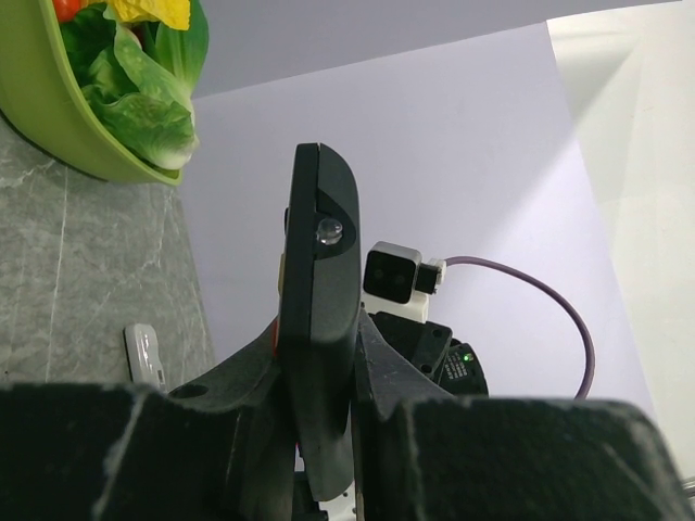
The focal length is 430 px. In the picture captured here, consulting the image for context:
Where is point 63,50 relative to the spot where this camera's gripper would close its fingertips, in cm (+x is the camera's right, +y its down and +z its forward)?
(-21.9, -18.7, 18.5)

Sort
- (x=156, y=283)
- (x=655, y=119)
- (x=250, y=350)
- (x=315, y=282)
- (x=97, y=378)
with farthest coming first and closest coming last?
(x=655, y=119) → (x=156, y=283) → (x=97, y=378) → (x=250, y=350) → (x=315, y=282)

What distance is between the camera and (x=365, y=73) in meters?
0.933

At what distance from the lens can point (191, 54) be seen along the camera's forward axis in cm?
56.2

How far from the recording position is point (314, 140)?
0.905m

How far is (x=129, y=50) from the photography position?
0.371 m

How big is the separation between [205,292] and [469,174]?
0.600 metres

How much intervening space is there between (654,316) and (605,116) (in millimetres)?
465

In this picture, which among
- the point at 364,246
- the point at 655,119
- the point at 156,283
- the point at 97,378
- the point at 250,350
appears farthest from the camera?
the point at 655,119

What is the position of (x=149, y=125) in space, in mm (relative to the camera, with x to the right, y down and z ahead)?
(-182, -127, 390)

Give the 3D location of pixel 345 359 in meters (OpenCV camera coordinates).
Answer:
(0.000, 0.018, 0.079)

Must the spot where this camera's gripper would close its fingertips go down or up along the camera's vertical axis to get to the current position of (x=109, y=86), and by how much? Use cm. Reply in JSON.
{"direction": "up", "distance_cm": 17.2}

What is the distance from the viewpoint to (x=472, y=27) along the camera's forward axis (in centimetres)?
91.5

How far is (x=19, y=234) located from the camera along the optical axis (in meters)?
0.348

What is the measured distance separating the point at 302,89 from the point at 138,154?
572mm

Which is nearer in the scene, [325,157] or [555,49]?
[325,157]

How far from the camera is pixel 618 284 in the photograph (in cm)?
89.8

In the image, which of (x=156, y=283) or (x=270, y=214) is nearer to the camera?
(x=156, y=283)

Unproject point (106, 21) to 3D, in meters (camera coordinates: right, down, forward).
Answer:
(-0.207, -0.209, 0.363)

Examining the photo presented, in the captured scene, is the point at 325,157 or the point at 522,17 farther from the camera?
the point at 522,17

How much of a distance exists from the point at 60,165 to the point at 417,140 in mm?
674

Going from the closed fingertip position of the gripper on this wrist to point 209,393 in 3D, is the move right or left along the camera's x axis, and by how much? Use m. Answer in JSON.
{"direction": "left", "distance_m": 0.018}

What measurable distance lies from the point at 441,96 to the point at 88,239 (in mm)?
759

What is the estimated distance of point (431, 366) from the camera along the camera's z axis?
29.2 cm

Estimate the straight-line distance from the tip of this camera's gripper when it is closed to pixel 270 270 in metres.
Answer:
0.720

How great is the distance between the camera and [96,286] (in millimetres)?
444

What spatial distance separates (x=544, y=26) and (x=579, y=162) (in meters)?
0.333
